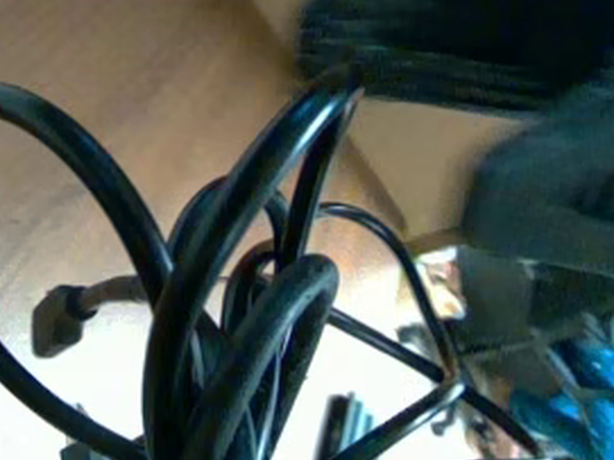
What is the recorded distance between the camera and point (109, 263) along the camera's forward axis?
1.715 feet

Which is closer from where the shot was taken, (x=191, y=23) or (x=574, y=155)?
(x=574, y=155)

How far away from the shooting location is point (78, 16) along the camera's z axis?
0.591m

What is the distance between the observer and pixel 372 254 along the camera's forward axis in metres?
0.883

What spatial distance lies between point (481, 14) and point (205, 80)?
589mm

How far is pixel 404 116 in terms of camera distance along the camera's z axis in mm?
909

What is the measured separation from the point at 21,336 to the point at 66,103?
19.4cm

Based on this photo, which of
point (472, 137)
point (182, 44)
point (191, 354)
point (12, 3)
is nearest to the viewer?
point (191, 354)

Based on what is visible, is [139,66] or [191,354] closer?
[191,354]

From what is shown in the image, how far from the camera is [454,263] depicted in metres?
2.744

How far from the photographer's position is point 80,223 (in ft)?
1.684

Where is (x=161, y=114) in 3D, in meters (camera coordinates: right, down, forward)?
(-0.129, -0.102, 0.639)

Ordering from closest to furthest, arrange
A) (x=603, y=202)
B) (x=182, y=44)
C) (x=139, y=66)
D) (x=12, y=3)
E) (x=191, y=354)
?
(x=191, y=354) < (x=603, y=202) < (x=12, y=3) < (x=139, y=66) < (x=182, y=44)

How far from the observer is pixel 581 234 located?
0.118 m

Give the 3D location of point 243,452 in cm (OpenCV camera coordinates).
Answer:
(-0.8, 2.6, 8.5)

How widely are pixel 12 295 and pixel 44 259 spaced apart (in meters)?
0.039

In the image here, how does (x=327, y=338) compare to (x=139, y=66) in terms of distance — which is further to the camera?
(x=327, y=338)

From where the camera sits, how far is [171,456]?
3.32 inches

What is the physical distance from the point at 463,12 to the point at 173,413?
10.1 centimetres

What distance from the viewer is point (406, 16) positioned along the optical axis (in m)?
0.147

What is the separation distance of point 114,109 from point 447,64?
1.561ft

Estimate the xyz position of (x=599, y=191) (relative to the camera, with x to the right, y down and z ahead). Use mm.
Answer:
(43, -6, 114)

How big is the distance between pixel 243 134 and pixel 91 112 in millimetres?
204
